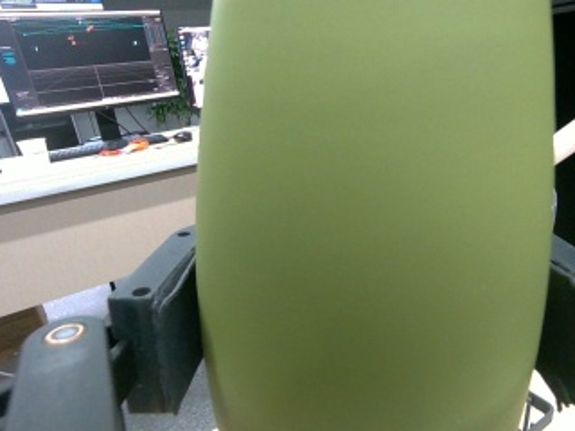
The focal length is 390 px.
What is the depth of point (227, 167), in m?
0.061
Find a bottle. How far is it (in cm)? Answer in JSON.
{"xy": [374, 221], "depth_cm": 5.5}
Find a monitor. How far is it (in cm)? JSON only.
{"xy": [79, 60], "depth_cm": 147.7}
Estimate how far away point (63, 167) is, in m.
1.260
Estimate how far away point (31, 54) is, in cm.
139.2
